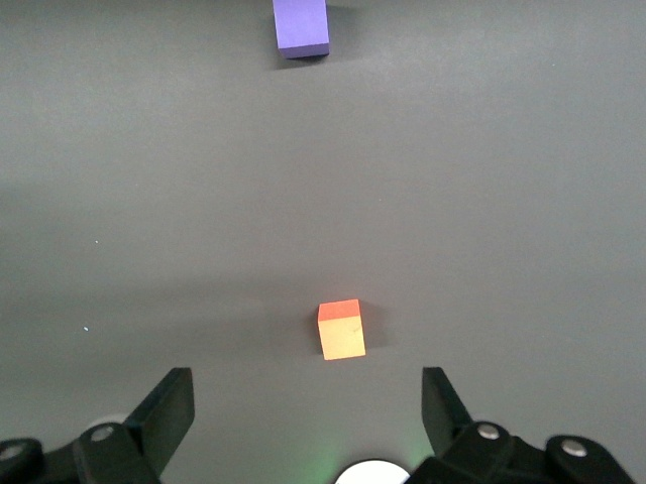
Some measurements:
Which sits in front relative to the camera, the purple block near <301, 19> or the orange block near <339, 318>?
The purple block is the nearer one.

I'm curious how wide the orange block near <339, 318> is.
That'd be about 6.1 cm.

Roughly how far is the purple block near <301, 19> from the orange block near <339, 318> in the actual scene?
Just about 38.5 cm.

